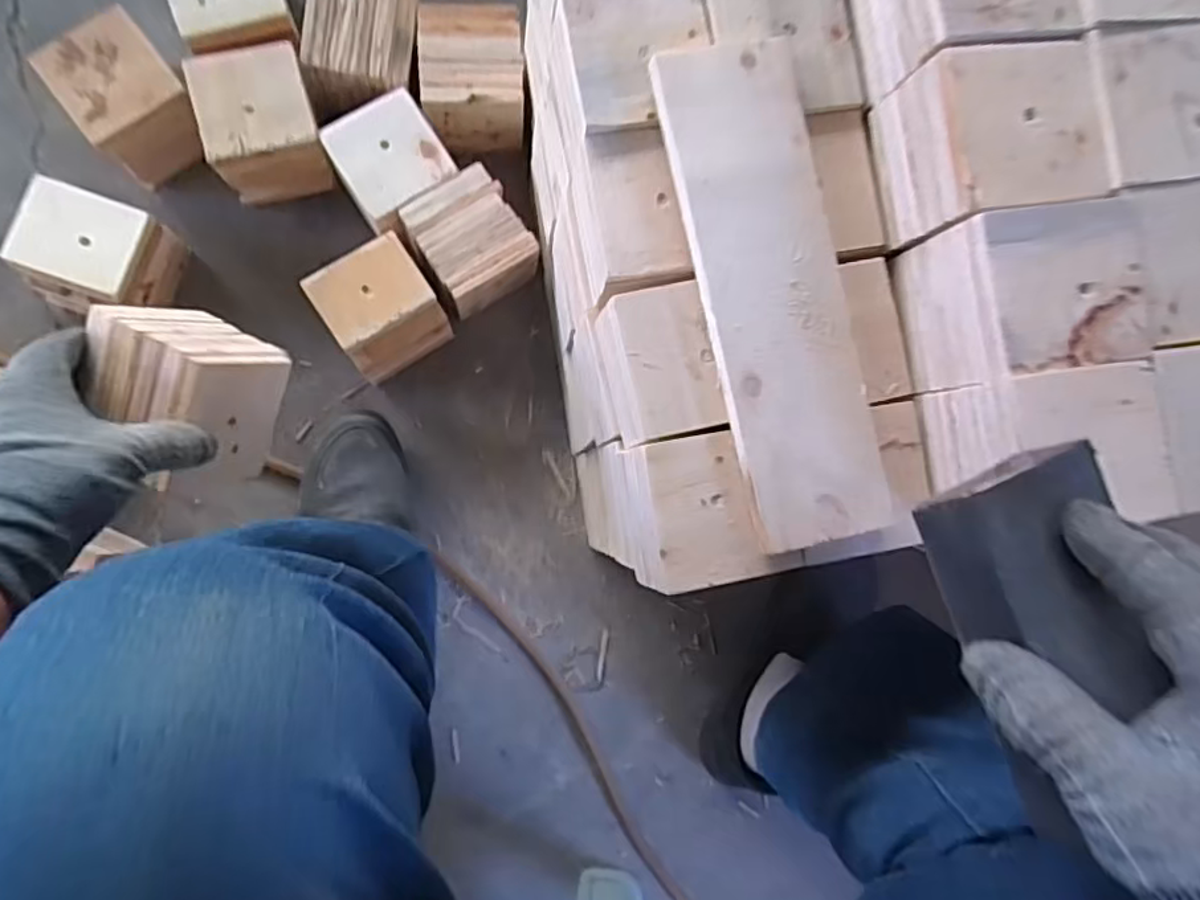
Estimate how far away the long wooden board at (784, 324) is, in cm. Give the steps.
Opposite edges: (714, 43), (831, 542)
True span ≈ 31.2 cm
Span in pixels = √((831 - 714)² + (542 - 43)²) = 513 px
Focal length ≈ 750 px
Distance from the camera = focal length × true span / span in pixels = 750 × 31.2 / 513 = 45.6 cm
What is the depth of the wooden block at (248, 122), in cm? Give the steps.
Opposite edges: (238, 48), (278, 201)
True span ≈ 14.4 cm
Span in pixels = √((278 - 238)² + (201 - 48)²) = 158 px
Distance from the camera = focal length × true span / span in pixels = 750 × 14.4 / 158 = 68.4 cm
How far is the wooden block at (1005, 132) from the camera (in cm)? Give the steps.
Opposite edges: (873, 159), (1099, 116)
True span ≈ 13.7 cm
Span in pixels = √((1099 - 873)² + (159 - 116)²) = 230 px
Distance from the camera = focal length × true span / span in pixels = 750 × 13.7 / 230 = 44.7 cm
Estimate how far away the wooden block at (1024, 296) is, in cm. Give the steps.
Opposite edges: (899, 309), (1146, 270)
True span ≈ 14.9 cm
Span in pixels = √((1146 - 899)² + (309 - 270)²) = 250 px
Distance from the camera = focal length × true span / span in pixels = 750 × 14.9 / 250 = 44.7 cm
